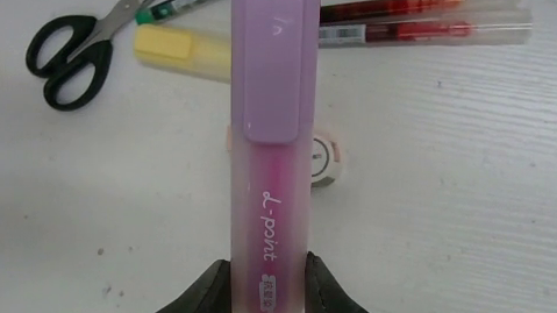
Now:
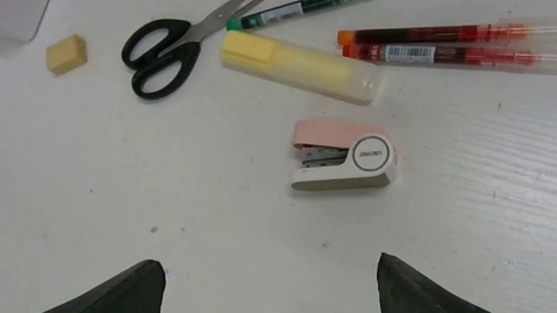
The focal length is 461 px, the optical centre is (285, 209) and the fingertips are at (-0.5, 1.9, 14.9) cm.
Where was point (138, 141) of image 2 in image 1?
[65, 157]
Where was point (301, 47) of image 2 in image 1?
[221, 36]
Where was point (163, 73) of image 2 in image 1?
[77, 80]
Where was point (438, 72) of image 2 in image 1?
[372, 51]
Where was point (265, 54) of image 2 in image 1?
[183, 51]
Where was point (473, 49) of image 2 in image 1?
[406, 24]
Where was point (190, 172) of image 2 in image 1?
[126, 187]
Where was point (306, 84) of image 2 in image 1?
[232, 79]
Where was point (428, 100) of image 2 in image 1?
[364, 85]
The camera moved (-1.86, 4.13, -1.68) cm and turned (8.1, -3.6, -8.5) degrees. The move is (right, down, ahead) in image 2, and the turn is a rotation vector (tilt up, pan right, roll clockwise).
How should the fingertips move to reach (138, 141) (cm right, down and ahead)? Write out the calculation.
Match in image 1: (65, 157)
Lens distortion: small
With the camera's turn undone = (65, 157) rotated by (-8.1, 3.6, 8.5) degrees = (106, 194)
Disparity in y = 194 − 141 = 53 px
Pixels from centre = 194 − 209 = -15 px
Depth = (focal length × move down − pixels from centre × move ahead) ÷ disparity = (461 × 4.13 − (-15) × (-1.68)) ÷ 53 = (1903.93 − 25.2) ÷ 53 = 1878.73 ÷ 53 = 35.4 cm
Right of the camera = (x − centre x) × depth ÷ focal length = (138 − 285) × 35.4 ÷ 461 = -11.3 cm
Down from the camera = (y − centre y) × depth ÷ focal length = (141 − 209) × 35.4 ÷ 461 = -5.2 cm
Offset = (right, down, depth) − fingertips = (-11.3, -5.2, 35.4) − (-0.5, 1.9, 14.9) = (-10.8, -7.1, 20.5) cm
Would the fingertips close on that exact spot? no
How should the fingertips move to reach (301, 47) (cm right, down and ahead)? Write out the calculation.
Match in image 1: (221, 36)
Lens distortion: small
With the camera's turn undone = (221, 36) rotated by (-8.1, 3.6, 8.5) degrees = (273, 103)
Disparity in y = 103 − 47 = 56 px
Pixels from centre = 103 − 209 = -106 px
Depth = (focal length × move down − pixels from centre × move ahead) ÷ disparity = (461 × 4.13 − (-106) × (-1.68)) ÷ 56 = (1903.93 − 178.08) ÷ 56 = 1725.85 ÷ 56 = 30.8 cm
Right of the camera = (x − centre x) × depth ÷ focal length = (301 − 285) × 30.8 ÷ 461 = 1.1 cm
Down from the camera = (y − centre y) × depth ÷ focal length = (47 − 209) × 30.8 ÷ 461 = -10.8 cm
Offset = (right, down, depth) − fingertips = (1.1, -10.8, 30.8) − (-0.5, 1.9, 14.9) = (1.6, -12.7, 15.9) cm
Would the fingertips close on that exact spot? no
